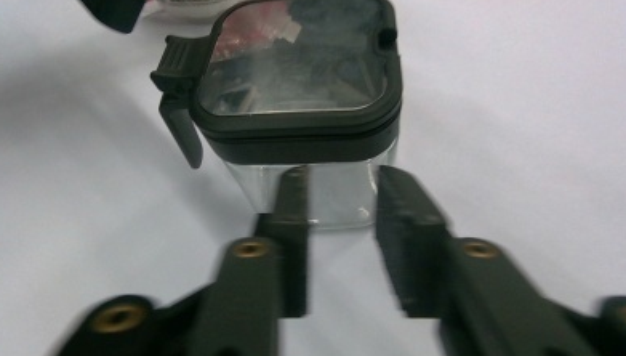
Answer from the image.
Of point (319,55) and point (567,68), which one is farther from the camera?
point (567,68)
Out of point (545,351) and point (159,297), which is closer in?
point (545,351)
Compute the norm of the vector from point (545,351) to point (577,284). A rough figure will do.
5in
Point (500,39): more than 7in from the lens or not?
yep
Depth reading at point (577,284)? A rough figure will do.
6in
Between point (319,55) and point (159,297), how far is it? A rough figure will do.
6in
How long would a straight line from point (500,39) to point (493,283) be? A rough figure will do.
9in
